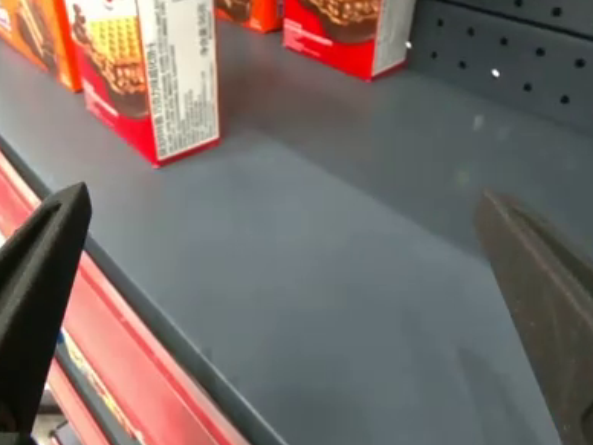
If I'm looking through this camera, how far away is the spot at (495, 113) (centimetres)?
36.6 cm
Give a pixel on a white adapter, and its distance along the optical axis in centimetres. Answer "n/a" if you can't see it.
n/a
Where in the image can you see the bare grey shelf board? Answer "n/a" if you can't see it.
(344, 262)
